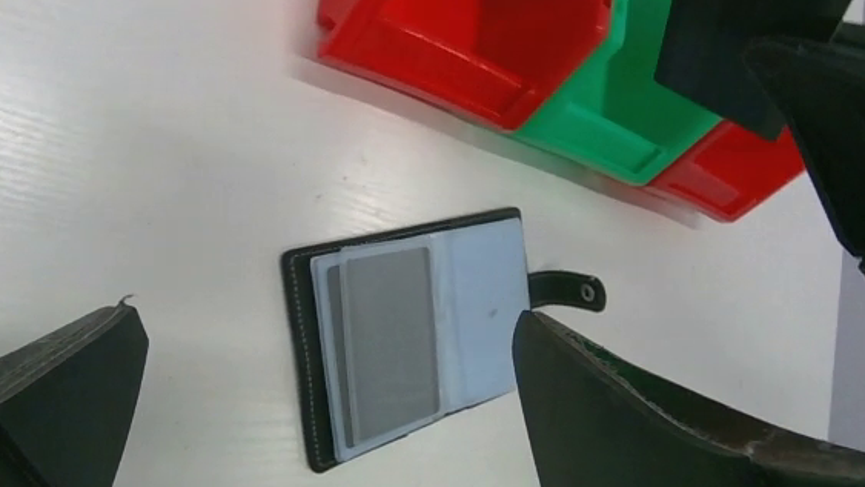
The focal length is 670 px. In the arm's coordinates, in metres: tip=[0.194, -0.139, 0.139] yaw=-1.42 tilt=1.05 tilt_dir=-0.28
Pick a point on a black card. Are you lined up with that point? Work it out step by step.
Black card: pixel (755, 3)
Where the gripper would land if it went straight down: (137, 296)
Error right in the picture ≈ 0.155 m
Error up in the picture ≈ 0.101 m
Picture right, in the arm's axes = (cos(yaw), sin(yaw)) = (cos(-1.42), sin(-1.42)) = (0.150, -0.989)
Picture up, in the arm's axes = (-sin(yaw), cos(yaw)) = (0.989, 0.150)
Move = error right · picture right + error up · picture up = 0.155 · (0.150, -0.989) + 0.101 · (0.989, 0.150) = (0.123, -0.138) m
Target = tip + move = (0.194, -0.139) + (0.123, -0.138) = (0.317, -0.277) m
Distance to move = √(0.123² + (-0.138)²) = 0.185 m
Lined up (within 0.02 m)? 0.185 ≥ 0.02, so no
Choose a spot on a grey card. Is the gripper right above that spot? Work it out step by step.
Grey card: pixel (391, 341)
Where the gripper would land if it went straight down: (137, 296)
Error right in the picture ≈ 0.120 m
Error up in the picture ≈ -0.024 m
Picture right, in the arm's axes = (cos(yaw), sin(yaw)) = (cos(-1.42), sin(-1.42)) = (0.150, -0.989)
Picture up, in the arm's axes = (-sin(yaw), cos(yaw)) = (0.989, 0.150)
Move = error right · picture right + error up · picture up = 0.120 · (0.150, -0.989) + (-0.024) · (0.989, 0.150) = (-0.006, -0.122) m
Target = tip + move = (0.194, -0.139) + (-0.006, -0.122) = (0.188, -0.261) m
Distance to move = √((-0.006)² + (-0.122)²) = 0.122 m
Lined up (within 0.02 m)? 0.122 ≥ 0.02, so no
